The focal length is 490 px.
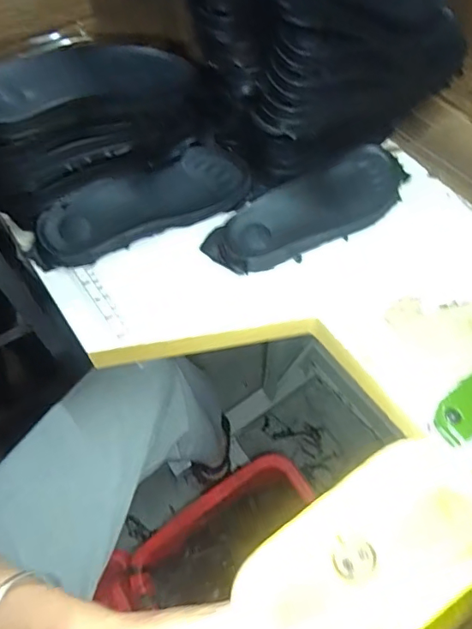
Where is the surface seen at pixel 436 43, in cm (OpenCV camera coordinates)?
(22.2, -30.1, 53.9)

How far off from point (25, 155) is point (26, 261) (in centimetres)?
11.7

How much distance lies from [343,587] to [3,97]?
0.49 metres

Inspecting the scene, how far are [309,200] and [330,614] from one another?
0.47m

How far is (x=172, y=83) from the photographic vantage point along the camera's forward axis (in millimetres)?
544

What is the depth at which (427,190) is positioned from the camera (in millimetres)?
580

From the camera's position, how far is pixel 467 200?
571 millimetres

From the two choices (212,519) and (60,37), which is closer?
(60,37)

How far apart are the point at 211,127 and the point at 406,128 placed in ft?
0.84

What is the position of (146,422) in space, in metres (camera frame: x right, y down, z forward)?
(-0.110, 0.132, 0.607)

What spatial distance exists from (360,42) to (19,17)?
14.58 inches

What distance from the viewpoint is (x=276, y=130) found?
0.53 metres

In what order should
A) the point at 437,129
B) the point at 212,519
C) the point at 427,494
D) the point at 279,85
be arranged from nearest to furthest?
the point at 427,494, the point at 279,85, the point at 437,129, the point at 212,519

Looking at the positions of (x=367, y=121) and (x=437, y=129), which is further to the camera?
(x=437, y=129)

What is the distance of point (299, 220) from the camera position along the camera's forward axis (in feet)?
1.77

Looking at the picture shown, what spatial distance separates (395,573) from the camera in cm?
12.9

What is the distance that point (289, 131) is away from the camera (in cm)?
53.3

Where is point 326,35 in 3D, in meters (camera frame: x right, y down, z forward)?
(0.095, -0.291, 0.508)

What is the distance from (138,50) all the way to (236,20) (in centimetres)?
11.7

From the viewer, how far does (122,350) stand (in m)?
0.48

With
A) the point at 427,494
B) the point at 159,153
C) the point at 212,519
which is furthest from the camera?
the point at 212,519

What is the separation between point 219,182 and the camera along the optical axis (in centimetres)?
56.6

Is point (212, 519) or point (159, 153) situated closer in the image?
point (159, 153)
